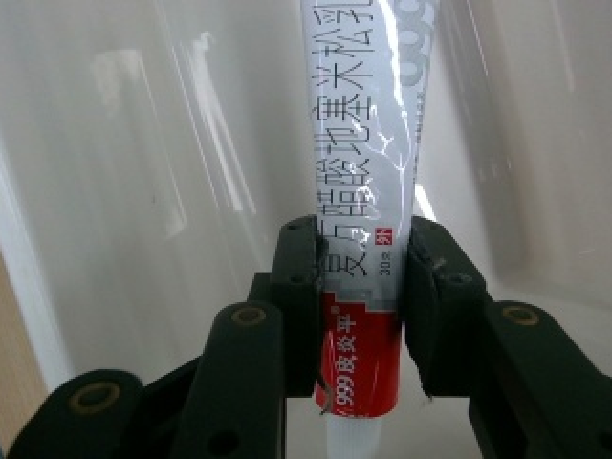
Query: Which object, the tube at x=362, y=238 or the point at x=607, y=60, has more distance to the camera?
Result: point at x=607, y=60
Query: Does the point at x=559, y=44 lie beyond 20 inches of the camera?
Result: No.
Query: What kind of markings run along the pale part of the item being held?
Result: Large dark Chinese characters run lengthwise along it.
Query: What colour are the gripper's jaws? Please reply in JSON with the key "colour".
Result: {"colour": "black"}
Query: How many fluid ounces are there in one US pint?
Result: 16 fluid ounces
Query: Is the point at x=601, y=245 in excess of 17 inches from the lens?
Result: No.
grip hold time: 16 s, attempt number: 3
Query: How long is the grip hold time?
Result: 16 s
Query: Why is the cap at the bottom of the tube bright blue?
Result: It isn't blue; the cap is white.
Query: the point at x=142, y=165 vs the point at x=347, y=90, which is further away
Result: point at x=142, y=165
